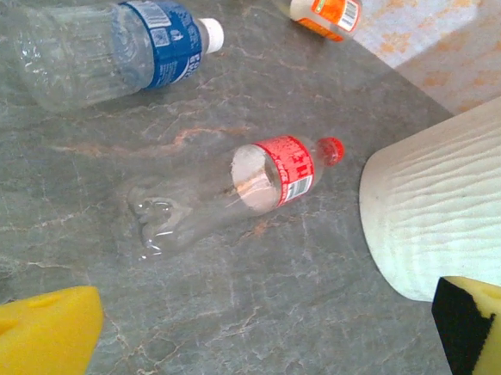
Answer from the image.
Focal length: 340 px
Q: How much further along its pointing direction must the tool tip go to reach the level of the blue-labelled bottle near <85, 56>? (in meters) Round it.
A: about 0.15 meters
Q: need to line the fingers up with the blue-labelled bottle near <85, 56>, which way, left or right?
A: left
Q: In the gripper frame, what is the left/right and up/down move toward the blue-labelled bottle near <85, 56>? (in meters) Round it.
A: left 0.11 meters / up 0.04 meters
